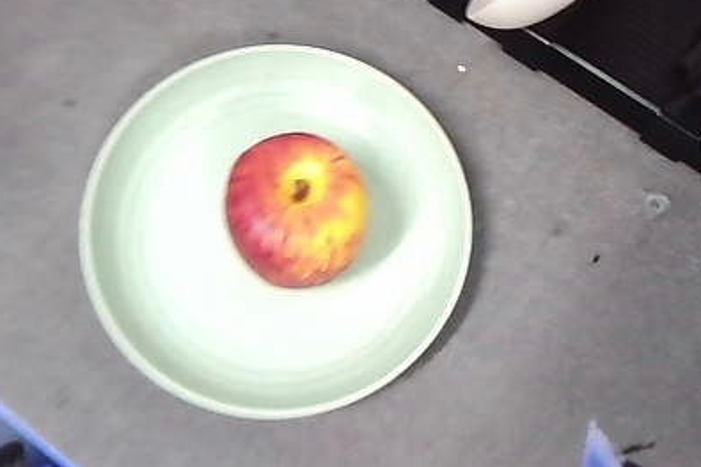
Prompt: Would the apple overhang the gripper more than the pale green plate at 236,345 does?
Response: No

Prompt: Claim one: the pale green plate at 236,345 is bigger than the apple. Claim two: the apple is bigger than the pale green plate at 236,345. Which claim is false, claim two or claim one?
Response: Claim two

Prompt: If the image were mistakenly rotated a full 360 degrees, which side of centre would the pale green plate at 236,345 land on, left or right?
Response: Left

